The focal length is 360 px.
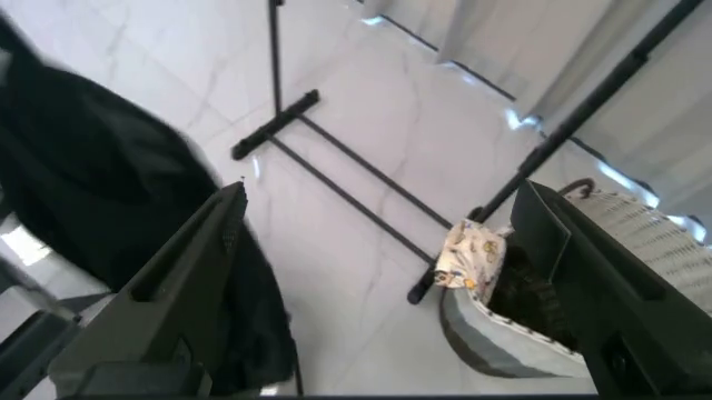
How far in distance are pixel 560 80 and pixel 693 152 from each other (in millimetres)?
488

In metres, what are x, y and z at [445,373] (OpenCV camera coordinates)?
(0.243, 0.461, 0.950)

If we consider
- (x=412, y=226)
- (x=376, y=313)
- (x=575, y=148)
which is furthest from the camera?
(x=575, y=148)

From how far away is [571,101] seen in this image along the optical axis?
50.85 inches

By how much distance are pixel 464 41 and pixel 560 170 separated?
642 mm

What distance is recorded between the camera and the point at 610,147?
1.35m

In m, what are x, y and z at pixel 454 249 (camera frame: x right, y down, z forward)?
(0.169, 0.083, 0.608)

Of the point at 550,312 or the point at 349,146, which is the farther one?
the point at 349,146

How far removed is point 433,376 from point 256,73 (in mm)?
1190

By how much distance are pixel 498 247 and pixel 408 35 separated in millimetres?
1288

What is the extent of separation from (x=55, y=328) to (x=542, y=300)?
1.09 metres

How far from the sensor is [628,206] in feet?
2.45

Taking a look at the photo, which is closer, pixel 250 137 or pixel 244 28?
pixel 250 137

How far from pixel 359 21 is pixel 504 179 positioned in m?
0.95

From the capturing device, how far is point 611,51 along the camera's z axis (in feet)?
3.69

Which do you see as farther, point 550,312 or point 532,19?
point 532,19

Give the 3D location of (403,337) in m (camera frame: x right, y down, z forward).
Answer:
(0.134, 0.374, 0.983)

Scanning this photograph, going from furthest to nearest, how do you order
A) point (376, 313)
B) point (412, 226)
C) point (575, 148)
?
1. point (575, 148)
2. point (412, 226)
3. point (376, 313)

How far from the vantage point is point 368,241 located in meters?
1.10

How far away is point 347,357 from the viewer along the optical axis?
0.94 metres

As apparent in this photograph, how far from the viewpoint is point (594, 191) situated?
0.71m

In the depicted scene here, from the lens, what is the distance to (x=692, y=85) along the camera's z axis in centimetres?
106.0

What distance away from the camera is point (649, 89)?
114.3cm
